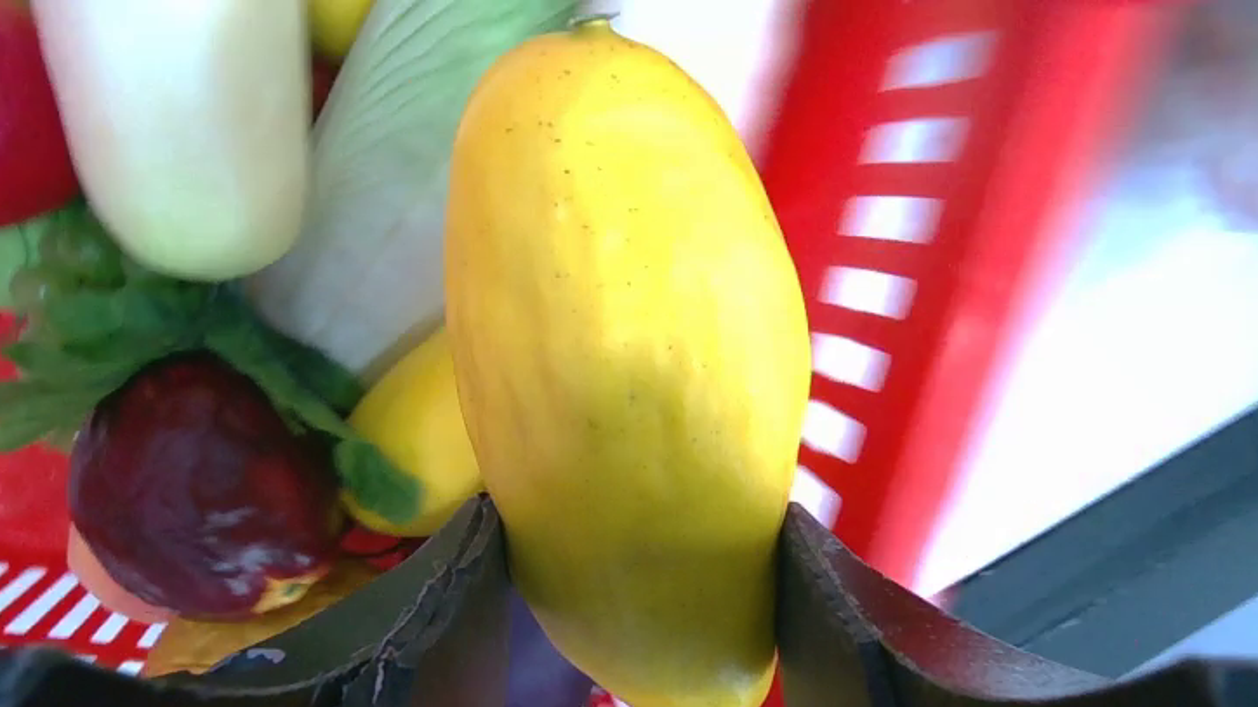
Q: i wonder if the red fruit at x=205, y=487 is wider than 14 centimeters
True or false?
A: False
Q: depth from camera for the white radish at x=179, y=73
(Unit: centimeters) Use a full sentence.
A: The estimated depth of the white radish at x=179, y=73 from the camera is 18.1 centimeters.
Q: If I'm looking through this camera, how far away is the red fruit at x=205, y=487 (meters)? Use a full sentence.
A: The distance between the lens and the red fruit at x=205, y=487 is 0.213 meters.
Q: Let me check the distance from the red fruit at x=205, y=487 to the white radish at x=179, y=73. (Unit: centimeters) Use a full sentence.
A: The white radish at x=179, y=73 lies at a distance from the red fruit at x=205, y=487 of about 10.9 centimeters.
